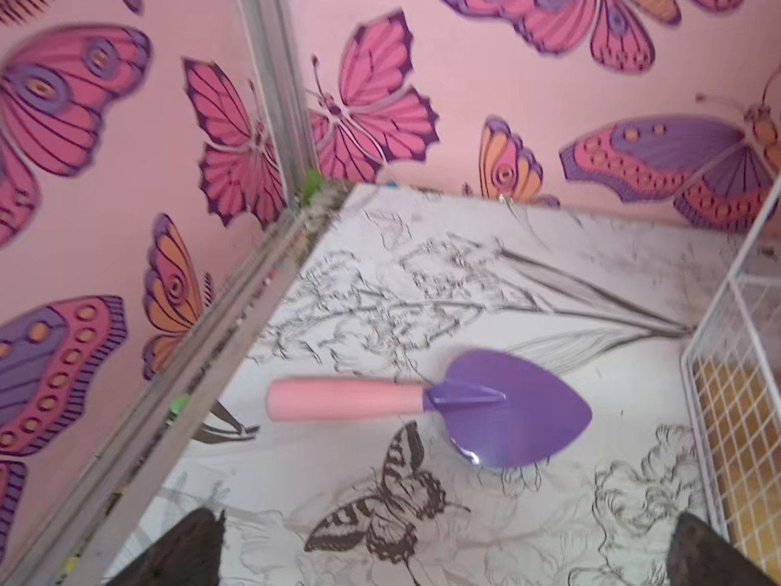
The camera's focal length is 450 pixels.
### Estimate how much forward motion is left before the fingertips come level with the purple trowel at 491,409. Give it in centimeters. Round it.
around 15 cm

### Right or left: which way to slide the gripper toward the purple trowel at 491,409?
right

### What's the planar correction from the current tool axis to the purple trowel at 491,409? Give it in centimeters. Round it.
3 cm to the right and 11 cm down

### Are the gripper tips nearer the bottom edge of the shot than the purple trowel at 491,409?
yes

